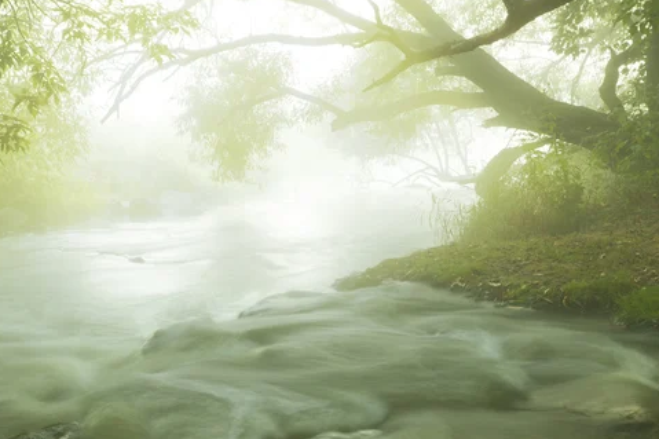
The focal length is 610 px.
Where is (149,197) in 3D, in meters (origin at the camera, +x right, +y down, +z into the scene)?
(-10.72, -1.31, 35.84)

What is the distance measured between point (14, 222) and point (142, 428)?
2109 centimetres

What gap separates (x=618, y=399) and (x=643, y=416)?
35cm

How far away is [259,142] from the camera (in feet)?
68.0

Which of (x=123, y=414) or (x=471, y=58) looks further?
(x=471, y=58)

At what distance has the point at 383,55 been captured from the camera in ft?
73.7

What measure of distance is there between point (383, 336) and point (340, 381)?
5.01 feet

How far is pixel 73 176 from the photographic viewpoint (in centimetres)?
3155

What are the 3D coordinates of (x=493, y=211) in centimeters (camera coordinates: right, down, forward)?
(332, -16, 1253)

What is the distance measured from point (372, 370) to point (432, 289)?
11.3ft

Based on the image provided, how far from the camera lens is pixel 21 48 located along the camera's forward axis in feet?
25.5

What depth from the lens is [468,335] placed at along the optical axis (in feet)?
24.0

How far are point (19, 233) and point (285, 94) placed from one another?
11707 millimetres

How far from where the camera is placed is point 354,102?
30.7 m

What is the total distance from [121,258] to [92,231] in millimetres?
7429

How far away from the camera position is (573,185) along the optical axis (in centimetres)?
1165

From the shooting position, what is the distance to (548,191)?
11.6 metres

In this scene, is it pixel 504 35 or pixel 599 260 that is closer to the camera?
pixel 504 35

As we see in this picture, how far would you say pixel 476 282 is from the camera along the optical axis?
9.04 metres

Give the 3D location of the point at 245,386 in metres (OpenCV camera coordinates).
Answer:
(-0.82, 1.63, 5.89)

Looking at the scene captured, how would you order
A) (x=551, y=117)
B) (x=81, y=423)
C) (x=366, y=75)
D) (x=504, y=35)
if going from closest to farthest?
(x=81, y=423) → (x=504, y=35) → (x=551, y=117) → (x=366, y=75)

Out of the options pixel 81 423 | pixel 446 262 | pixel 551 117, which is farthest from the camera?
pixel 551 117

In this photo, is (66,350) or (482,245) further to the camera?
(482,245)
